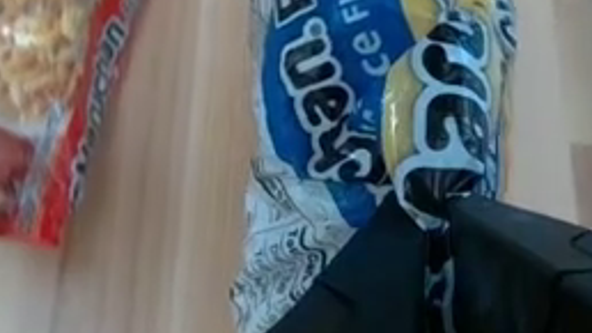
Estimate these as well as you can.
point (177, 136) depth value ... 0.24 meters
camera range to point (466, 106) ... 0.10 meters
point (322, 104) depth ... 0.11 meters
